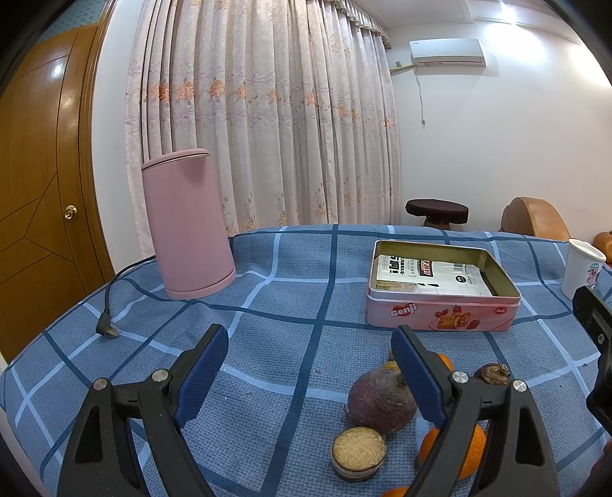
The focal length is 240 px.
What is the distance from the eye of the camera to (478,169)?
181.6 cm

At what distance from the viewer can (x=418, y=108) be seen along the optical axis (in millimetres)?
1959

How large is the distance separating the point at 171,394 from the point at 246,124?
1.226 m

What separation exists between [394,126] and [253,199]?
1.859m

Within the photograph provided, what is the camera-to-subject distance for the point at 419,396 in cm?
7.3

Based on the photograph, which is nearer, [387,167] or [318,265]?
[318,265]

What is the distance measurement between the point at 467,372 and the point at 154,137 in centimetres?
108.3

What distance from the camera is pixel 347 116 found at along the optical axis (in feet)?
5.044

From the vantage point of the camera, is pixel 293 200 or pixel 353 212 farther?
pixel 353 212

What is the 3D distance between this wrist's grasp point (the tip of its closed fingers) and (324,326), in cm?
14.6

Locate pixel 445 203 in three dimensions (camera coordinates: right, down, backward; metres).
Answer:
(1.353, -0.597, -1.996)

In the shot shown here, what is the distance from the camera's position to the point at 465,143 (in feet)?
5.908

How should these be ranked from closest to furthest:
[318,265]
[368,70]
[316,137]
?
1. [318,265]
2. [316,137]
3. [368,70]

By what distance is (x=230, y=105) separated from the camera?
93.0 centimetres

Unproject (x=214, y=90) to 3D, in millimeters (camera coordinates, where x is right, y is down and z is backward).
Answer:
(-437, -799, -806)

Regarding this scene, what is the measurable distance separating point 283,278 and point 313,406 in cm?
24.9

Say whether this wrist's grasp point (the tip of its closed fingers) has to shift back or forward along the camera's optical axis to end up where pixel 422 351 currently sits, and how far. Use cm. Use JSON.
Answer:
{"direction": "back", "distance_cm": 4.6}

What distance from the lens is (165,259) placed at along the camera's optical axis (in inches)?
12.83

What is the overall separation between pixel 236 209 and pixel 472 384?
46.80 inches

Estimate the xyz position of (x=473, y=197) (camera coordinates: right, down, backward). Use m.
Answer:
(1.747, -0.693, -1.969)

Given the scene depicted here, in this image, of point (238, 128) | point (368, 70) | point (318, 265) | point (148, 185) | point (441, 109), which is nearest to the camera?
point (148, 185)

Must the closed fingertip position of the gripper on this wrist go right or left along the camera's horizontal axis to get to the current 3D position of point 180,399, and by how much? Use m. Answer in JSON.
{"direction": "left", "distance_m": 0.041}

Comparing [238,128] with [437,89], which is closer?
[238,128]

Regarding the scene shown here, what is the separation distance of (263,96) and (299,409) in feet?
4.467

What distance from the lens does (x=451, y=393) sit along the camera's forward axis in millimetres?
61

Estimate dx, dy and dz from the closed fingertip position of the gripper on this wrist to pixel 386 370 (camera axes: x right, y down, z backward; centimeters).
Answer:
(5.5, 4.1, -1.8)

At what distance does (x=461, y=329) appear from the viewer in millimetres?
228
